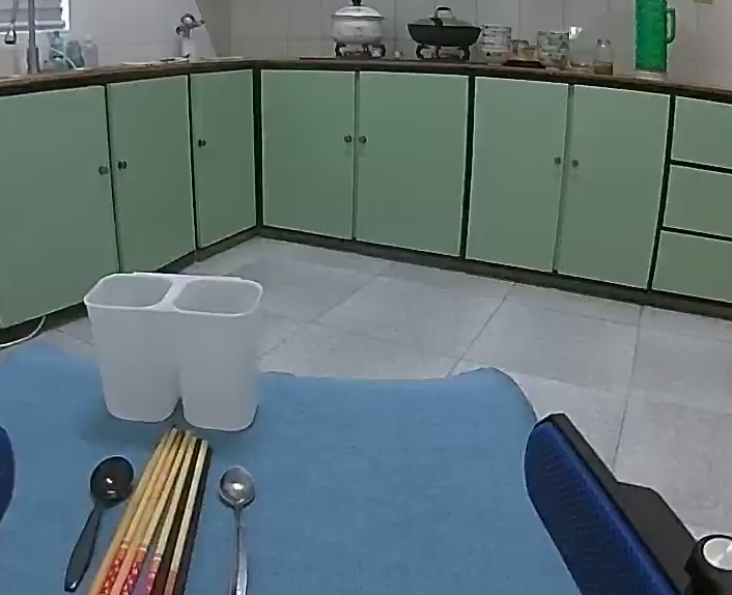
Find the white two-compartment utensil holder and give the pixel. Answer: (178, 351)
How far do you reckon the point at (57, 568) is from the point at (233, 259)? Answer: 221.3 centimeters
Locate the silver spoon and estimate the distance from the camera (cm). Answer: (237, 534), 43.1 centimeters
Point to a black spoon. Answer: (94, 514)
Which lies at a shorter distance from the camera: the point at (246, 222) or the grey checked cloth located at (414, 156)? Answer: Not in the image
